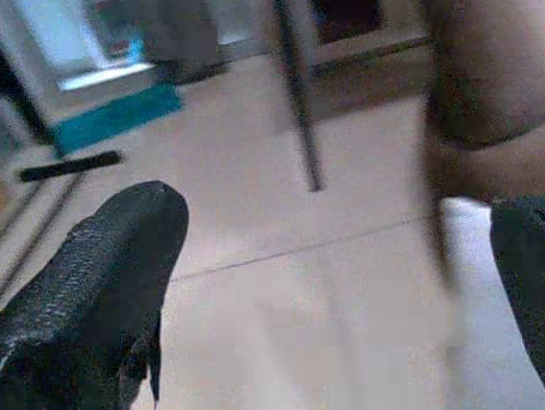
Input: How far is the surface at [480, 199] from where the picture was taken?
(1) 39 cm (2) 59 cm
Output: (2) 59 cm
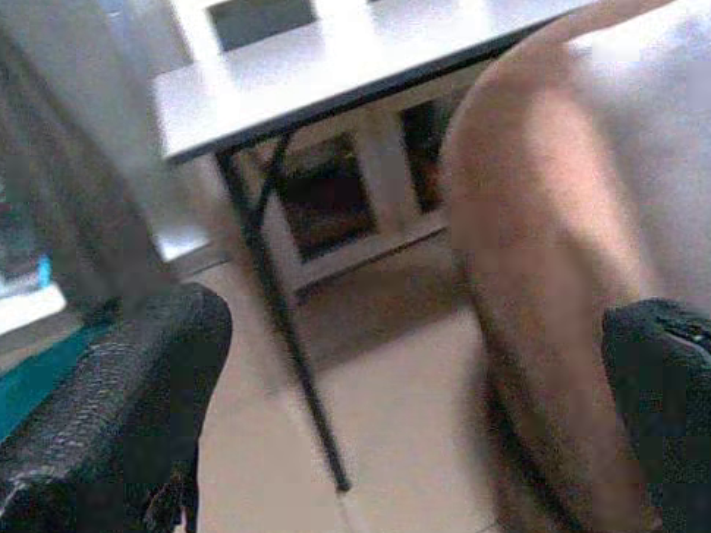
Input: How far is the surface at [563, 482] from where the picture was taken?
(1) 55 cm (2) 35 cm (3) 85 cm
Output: (1) 55 cm
